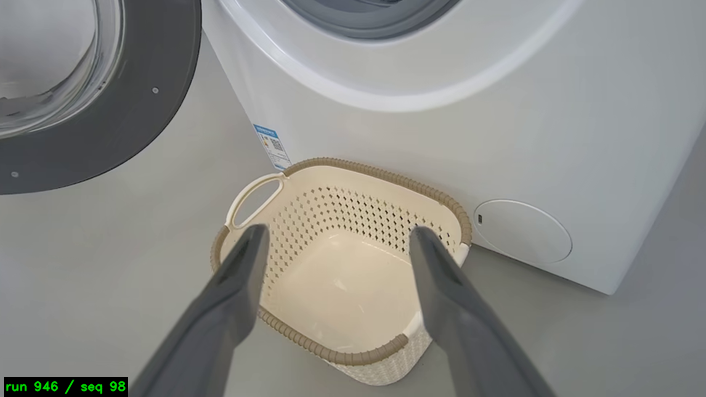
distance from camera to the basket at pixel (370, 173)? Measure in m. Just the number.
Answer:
0.487
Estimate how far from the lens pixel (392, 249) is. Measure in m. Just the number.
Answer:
0.550
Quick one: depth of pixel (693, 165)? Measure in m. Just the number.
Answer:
0.547
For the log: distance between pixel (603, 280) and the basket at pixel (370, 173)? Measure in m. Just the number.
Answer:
0.295
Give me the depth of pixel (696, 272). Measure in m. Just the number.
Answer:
0.442
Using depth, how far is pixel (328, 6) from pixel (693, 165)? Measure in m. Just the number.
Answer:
0.578
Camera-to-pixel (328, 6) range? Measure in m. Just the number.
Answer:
0.402
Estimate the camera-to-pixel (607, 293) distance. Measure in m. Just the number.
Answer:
0.423
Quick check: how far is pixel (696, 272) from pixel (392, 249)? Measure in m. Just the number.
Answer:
0.373
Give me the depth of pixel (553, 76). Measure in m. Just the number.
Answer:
0.289
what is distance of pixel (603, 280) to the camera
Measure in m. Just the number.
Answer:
0.408
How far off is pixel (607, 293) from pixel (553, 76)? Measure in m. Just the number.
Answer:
0.281
